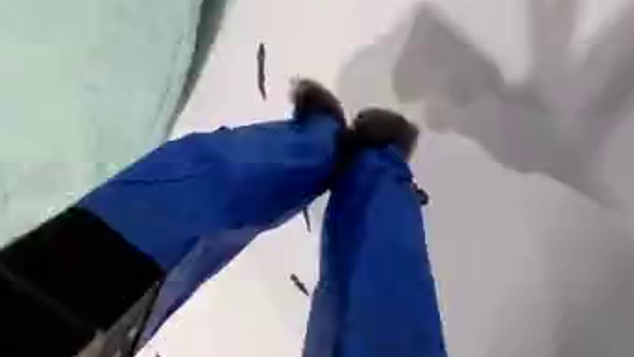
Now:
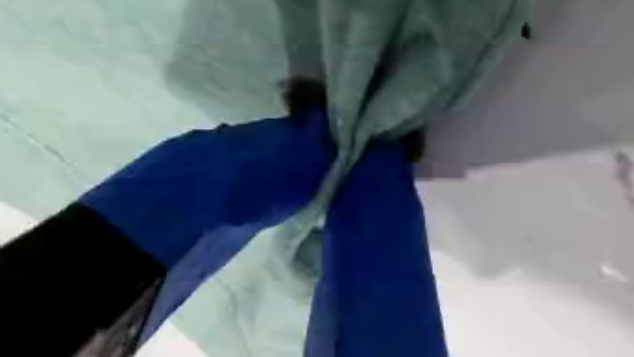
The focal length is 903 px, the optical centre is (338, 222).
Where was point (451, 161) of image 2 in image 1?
hidden
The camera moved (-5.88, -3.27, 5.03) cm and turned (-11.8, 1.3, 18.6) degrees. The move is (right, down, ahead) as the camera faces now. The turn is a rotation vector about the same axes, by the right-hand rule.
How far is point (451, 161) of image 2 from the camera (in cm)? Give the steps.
In image 1: hidden, so can't triangulate
Estimated depth ≈ 14.9 cm
